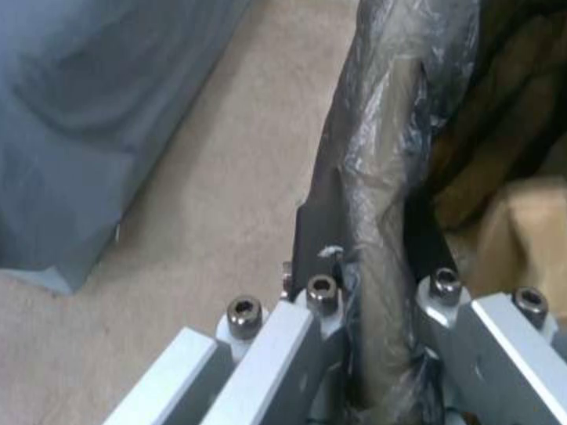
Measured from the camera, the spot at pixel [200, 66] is 0.75 metres away.
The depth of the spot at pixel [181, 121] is 0.79 metres.
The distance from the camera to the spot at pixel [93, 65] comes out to 0.48 metres.
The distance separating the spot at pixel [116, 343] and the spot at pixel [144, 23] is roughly 0.34 metres.
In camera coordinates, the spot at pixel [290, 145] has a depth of 0.73 metres.
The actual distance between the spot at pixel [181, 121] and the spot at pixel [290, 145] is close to 0.23 metres.
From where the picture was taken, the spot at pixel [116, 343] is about 0.56 metres away.
